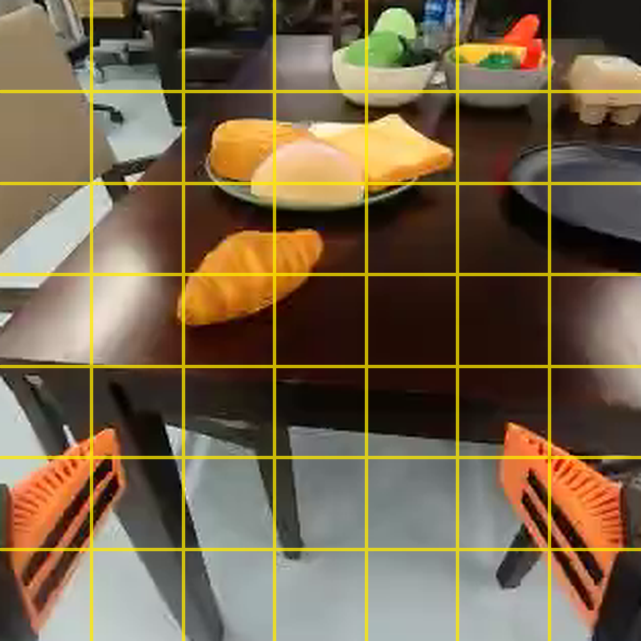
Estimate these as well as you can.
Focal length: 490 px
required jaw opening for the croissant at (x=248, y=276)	65 millimeters
